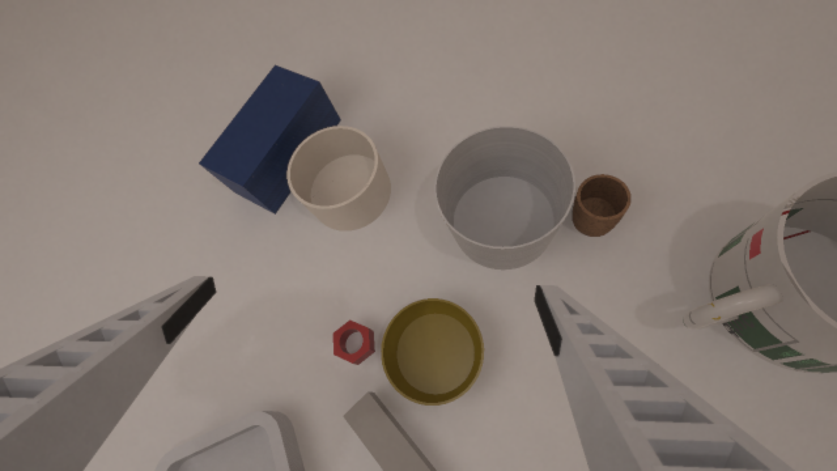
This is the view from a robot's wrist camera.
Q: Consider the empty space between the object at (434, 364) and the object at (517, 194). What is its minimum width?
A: About 3 cm.
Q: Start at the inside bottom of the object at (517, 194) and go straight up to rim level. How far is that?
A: About 6 cm.
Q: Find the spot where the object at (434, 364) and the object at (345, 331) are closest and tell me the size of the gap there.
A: About 1 cm.
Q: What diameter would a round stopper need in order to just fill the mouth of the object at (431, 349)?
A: About 6 cm.
